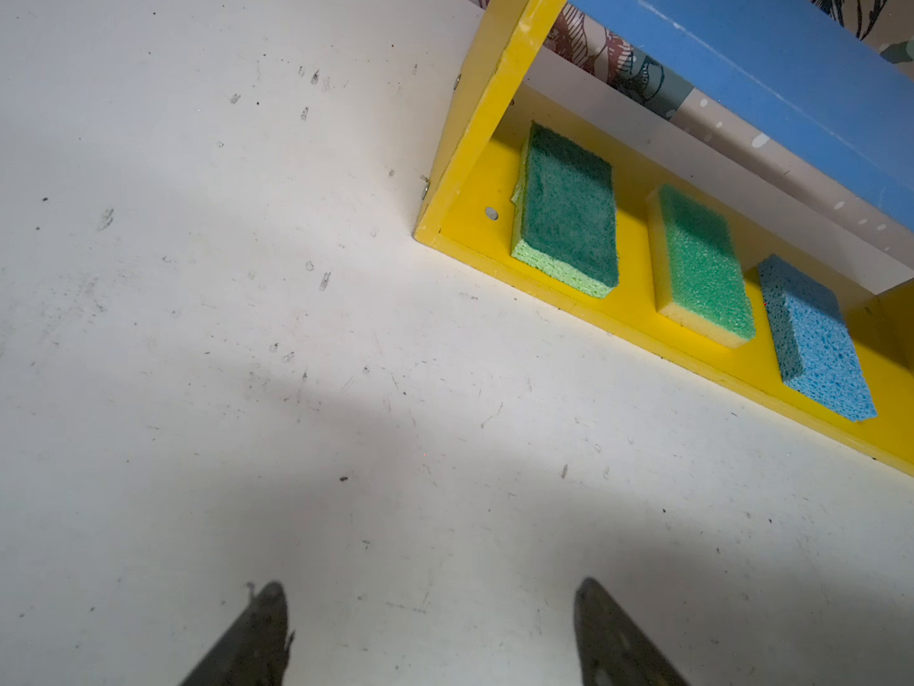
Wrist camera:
Q: in the gripper frame, how should the end effector translate to align with the green sponge seen at (x=565, y=229)? No need to be exact.
right 85 millimeters; up 33 millimeters
Gripper needs to go left or right to reach the light blue sponge seen at (x=814, y=345)?
right
Approach-axis distance from fingertips to the light blue sponge seen at (x=814, y=345), please. No need to be exact.
237 millimeters
Report the distance the green sponge seen at (x=565, y=229) lies ahead of the fingertips along the gripper's heading. No need to be exact.
208 millimeters
